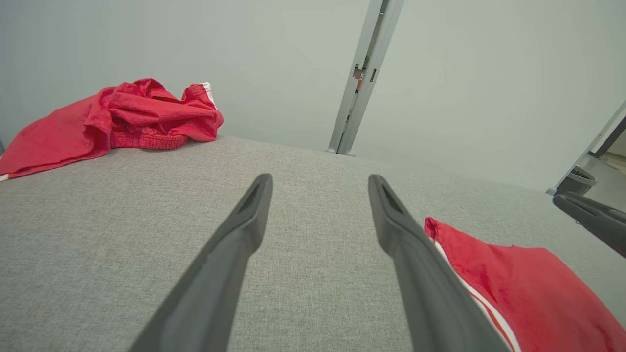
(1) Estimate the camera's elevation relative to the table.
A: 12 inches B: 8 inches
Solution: B
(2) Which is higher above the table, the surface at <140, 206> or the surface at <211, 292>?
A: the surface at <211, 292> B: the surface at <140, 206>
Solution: A
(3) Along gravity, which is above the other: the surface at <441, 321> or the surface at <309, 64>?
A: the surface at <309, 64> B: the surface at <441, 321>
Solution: B
